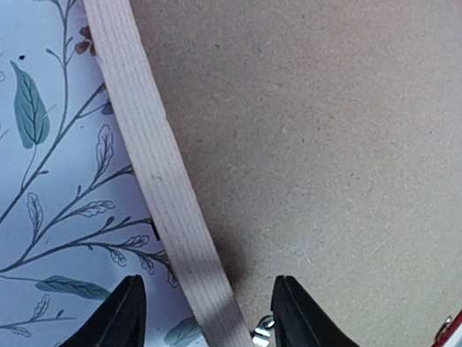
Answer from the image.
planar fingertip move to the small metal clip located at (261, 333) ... 2 cm to the right, 4 cm down
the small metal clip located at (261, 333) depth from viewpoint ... 11 cm
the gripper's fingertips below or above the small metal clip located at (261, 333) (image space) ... above
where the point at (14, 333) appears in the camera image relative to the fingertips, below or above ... below
